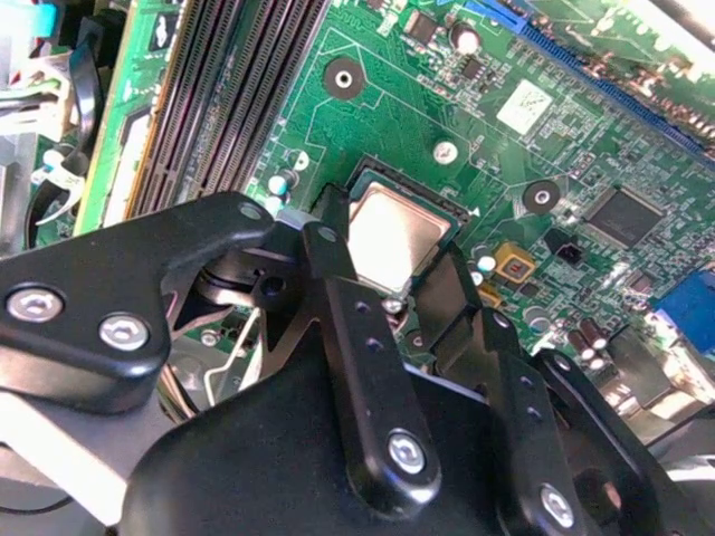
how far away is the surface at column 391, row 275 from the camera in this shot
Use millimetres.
159 millimetres
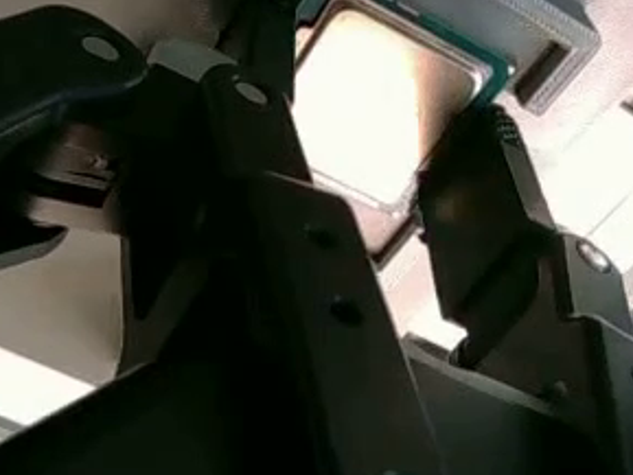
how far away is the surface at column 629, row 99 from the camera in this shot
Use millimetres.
170 millimetres
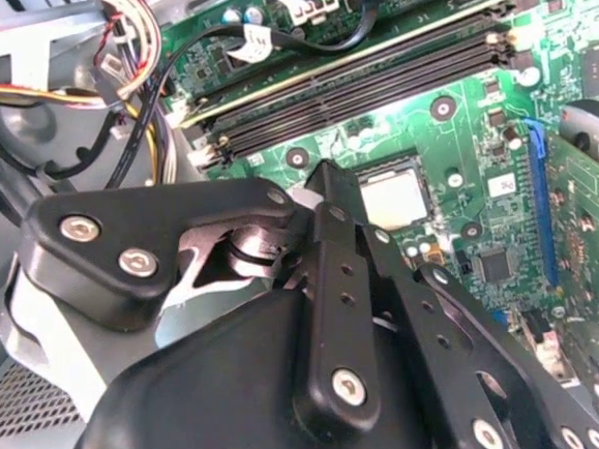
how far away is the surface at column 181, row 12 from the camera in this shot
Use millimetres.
187 millimetres
